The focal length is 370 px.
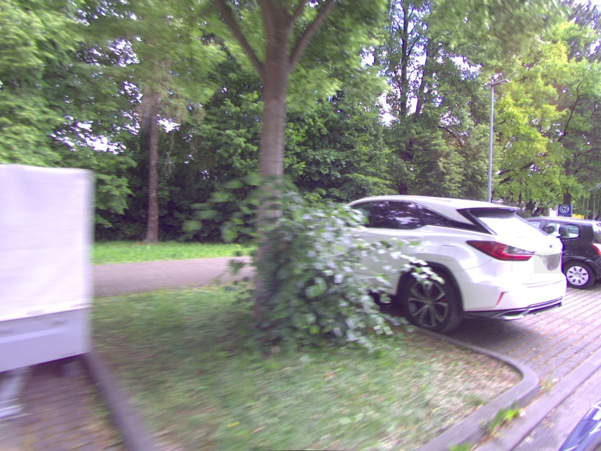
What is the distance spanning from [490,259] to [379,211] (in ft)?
6.02

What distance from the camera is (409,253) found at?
4784mm

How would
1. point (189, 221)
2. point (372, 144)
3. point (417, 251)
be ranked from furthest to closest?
point (372, 144)
point (417, 251)
point (189, 221)

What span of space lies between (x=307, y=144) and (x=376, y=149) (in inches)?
140

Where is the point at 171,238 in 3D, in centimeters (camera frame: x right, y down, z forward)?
(-558, 55, 1626)

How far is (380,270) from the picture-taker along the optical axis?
522 centimetres

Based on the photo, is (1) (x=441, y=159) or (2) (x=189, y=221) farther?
(1) (x=441, y=159)

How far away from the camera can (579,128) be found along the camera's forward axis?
81.7 ft

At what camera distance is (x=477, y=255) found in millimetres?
4156

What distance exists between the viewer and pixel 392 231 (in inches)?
200

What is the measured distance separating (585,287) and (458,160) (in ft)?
35.1

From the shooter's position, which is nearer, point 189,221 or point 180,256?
point 189,221

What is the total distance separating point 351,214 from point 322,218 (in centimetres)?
91

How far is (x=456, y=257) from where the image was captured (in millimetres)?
4254

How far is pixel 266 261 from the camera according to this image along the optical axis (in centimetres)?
406

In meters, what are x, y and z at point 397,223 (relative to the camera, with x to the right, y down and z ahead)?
(1.35, -0.03, 5.17)

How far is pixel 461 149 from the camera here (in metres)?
18.9

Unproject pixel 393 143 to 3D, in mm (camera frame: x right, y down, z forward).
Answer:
(4641, -3917, 18504)

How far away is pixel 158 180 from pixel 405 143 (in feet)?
37.7

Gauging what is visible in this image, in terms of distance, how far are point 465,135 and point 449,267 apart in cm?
1703

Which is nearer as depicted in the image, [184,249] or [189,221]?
[189,221]

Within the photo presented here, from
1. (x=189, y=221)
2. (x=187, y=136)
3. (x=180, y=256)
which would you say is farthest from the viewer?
(x=187, y=136)

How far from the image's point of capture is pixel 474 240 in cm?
419
